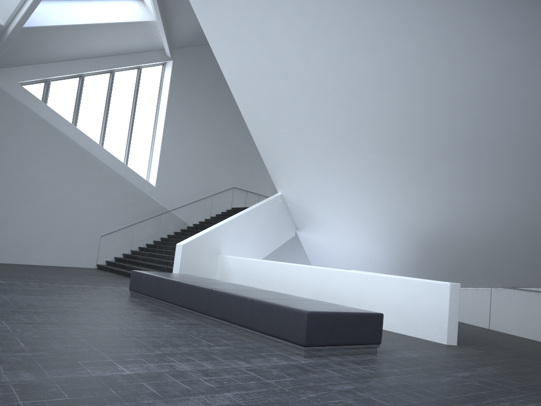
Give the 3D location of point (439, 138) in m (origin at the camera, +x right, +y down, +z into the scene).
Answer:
(3.50, -1.34, 9.68)

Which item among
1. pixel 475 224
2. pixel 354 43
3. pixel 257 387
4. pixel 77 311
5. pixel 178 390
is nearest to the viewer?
pixel 178 390

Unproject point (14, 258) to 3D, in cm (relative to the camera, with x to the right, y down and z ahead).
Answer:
(-873, 188, 1594)

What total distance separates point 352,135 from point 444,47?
13.4 ft

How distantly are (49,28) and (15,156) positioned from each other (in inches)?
173

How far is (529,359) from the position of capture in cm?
776

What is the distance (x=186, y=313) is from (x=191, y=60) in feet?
54.9

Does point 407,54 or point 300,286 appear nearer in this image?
point 407,54

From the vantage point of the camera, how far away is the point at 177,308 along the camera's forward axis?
8490 mm

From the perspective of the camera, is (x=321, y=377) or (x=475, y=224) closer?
(x=321, y=377)

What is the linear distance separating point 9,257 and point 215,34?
10.1 m

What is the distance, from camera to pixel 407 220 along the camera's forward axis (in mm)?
12850

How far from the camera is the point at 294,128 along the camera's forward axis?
14.0m

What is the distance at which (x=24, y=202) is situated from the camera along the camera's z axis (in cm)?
1619

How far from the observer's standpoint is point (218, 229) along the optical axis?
14692mm

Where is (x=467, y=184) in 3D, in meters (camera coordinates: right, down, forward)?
(4.22, -0.40, 10.02)

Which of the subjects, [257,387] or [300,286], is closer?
[257,387]

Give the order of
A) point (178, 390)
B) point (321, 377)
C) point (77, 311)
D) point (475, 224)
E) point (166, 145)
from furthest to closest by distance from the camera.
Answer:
point (166, 145), point (475, 224), point (77, 311), point (321, 377), point (178, 390)

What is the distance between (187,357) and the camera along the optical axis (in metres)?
5.10

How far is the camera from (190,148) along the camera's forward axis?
22408mm

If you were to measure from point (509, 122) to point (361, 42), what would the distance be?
3236 mm

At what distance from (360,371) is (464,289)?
351 inches

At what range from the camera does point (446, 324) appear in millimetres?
8359
